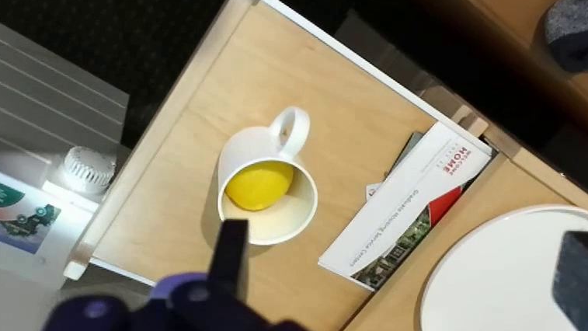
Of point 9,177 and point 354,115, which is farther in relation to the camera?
point 9,177

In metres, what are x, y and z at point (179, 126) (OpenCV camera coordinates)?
(-0.118, -0.040, 0.590)

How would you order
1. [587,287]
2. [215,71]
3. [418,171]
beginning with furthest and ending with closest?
1. [418,171]
2. [215,71]
3. [587,287]

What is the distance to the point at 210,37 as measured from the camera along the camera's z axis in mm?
555

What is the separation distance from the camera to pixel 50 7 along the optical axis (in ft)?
4.015

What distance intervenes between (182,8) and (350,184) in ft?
2.505

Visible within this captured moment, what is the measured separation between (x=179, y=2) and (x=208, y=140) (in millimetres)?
738

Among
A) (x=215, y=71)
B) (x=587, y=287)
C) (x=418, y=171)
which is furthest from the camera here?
(x=418, y=171)

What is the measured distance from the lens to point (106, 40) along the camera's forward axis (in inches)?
49.71

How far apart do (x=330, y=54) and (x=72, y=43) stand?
2.848 ft

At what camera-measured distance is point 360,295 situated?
0.722 m

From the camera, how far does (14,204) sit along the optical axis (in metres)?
0.671

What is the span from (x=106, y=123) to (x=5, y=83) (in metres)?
0.161

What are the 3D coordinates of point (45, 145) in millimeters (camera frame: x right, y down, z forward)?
(-344, -27, 800)

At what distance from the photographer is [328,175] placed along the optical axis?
64.3cm

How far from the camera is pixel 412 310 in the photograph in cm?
70.8

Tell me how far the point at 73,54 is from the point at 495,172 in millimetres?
982

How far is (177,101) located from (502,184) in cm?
37.4

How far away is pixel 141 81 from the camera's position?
4.282ft

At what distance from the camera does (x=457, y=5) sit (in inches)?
26.26

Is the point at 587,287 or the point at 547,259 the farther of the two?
the point at 547,259

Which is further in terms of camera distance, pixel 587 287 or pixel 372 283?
pixel 372 283

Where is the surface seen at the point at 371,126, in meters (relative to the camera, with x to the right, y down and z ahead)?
(0.085, -0.043, 0.624)
